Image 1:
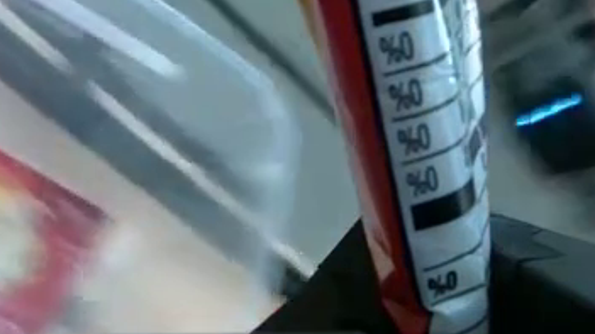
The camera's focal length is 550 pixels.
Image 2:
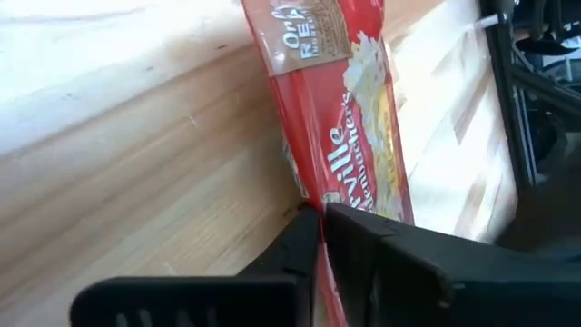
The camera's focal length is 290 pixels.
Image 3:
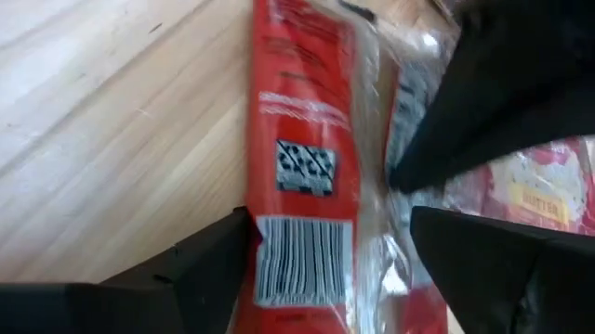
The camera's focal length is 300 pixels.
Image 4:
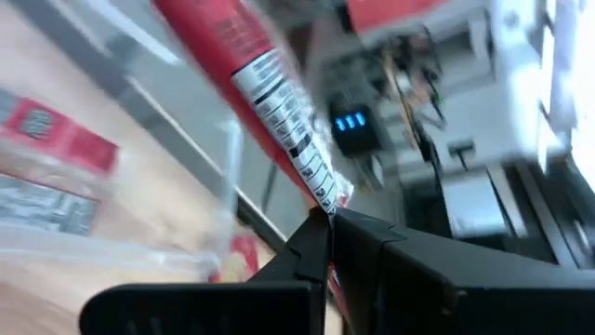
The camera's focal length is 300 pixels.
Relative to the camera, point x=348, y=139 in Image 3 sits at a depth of 11.3 cm.
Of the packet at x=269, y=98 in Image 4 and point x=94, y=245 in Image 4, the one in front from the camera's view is the packet at x=269, y=98 in Image 4.
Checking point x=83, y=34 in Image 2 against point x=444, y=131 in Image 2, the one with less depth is point x=83, y=34 in Image 2.
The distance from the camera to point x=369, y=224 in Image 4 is 8.1 cm.
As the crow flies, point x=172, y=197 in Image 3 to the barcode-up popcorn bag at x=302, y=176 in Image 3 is 4.2 cm.
